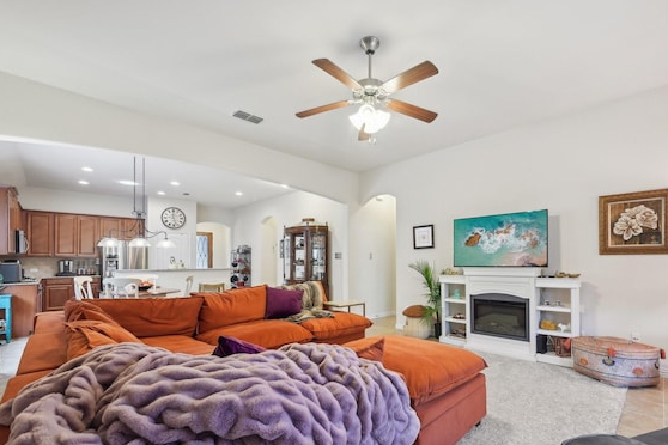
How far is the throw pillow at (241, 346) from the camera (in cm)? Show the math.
Edge pixels: (218, 337), (265, 350)
Actual size ≈ 18.9 cm
Apparent size = √((265 − 218)² + (350 − 337)²) = 49 px
Focal length ≈ 320 px
Depth = focal length × actual size ÷ apparent size = 320 × 18.9 ÷ 49 = 123.4 cm
